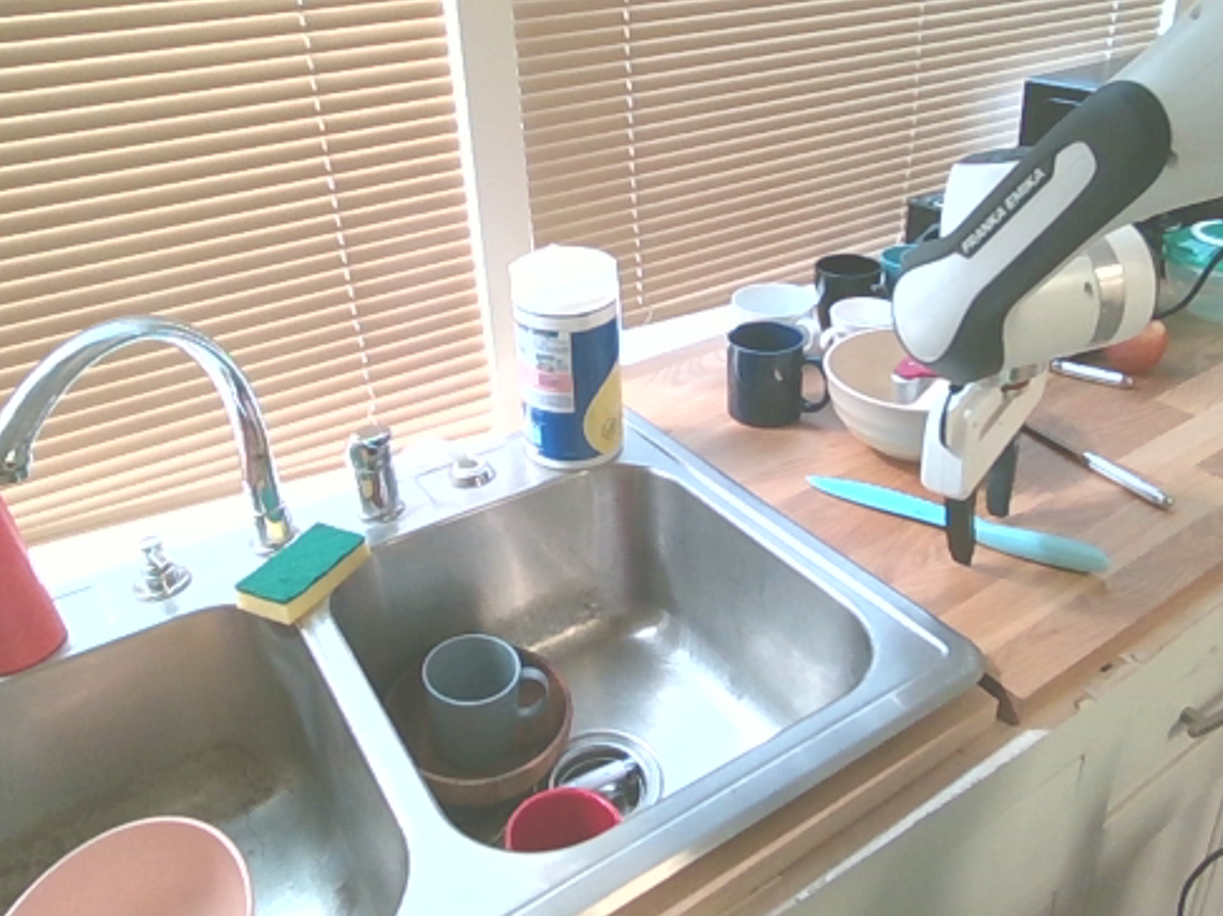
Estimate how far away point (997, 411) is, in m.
0.813
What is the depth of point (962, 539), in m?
0.839
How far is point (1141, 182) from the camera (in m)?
0.515
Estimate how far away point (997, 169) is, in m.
0.724
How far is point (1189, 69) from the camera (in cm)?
49.5
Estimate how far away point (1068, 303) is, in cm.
65.2
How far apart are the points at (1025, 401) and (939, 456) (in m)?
0.145
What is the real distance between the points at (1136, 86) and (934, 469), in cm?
35.0
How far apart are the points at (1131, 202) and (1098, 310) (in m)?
0.151
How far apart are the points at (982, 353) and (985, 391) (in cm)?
15.3
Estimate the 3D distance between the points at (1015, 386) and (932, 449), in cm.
9.4
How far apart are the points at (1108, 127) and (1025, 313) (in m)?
0.156
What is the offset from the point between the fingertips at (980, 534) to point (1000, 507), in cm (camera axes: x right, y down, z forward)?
2.7, -2.0, 2.3
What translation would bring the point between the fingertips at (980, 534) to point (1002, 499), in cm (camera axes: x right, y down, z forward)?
2.7, -2.8, 1.8
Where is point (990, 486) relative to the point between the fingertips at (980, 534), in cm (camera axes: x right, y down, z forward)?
1.7, -3.9, 2.2
